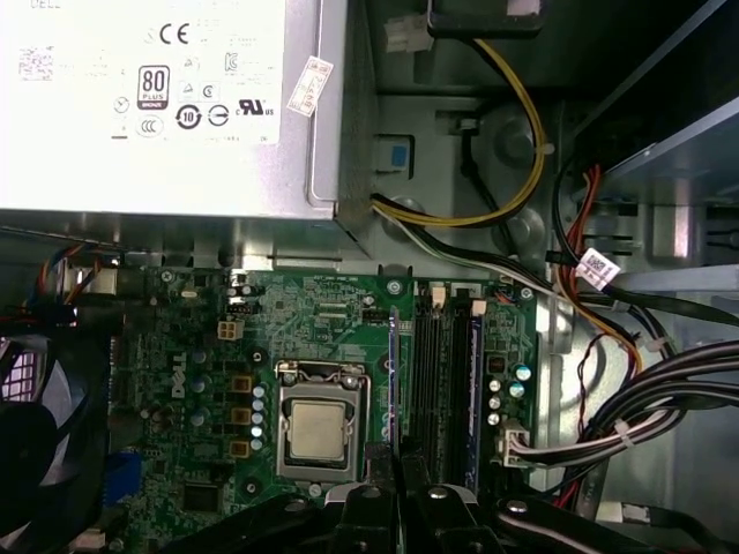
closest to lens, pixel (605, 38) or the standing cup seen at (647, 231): no standing cup in this image
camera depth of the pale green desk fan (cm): no pale green desk fan in this image
pixel (308, 426) depth (from camera) (cm): 25.3
the silver power supply seen at (161, 104) or pixel (527, 152) farther away: pixel (527, 152)
CPU socket visible: yes
